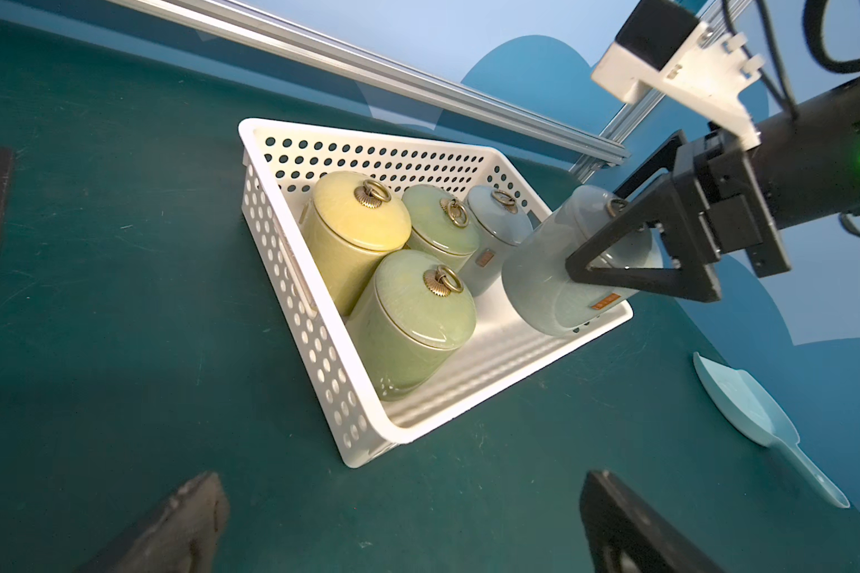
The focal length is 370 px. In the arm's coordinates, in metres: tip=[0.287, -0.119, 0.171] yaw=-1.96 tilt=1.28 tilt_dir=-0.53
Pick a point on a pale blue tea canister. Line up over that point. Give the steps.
Pale blue tea canister: pixel (542, 274)
Going straight down, the gripper lands at: (272, 572)
Gap right in the image ≈ 0.128 m
Gap up in the image ≈ 0.151 m
Image right, in the arm's axes = (cos(yaw), sin(yaw)) = (cos(-1.96), sin(-1.96)) = (-0.379, -0.925)
Image up, in the arm's axes = (-sin(yaw), cos(yaw)) = (0.925, -0.379)
Move = gap right × image right + gap up × image up = 0.128 × (-0.379, -0.925) + 0.151 × (0.925, -0.379) = (0.091, -0.176) m
Goal = tip + move = (0.287, -0.119) + (0.091, -0.176) = (0.378, -0.295) m
Length of the move = √(0.091² + (-0.176)²) = 0.198 m
Lined up before moving (within 0.02 m)? 0.198 ≥ 0.02, so no
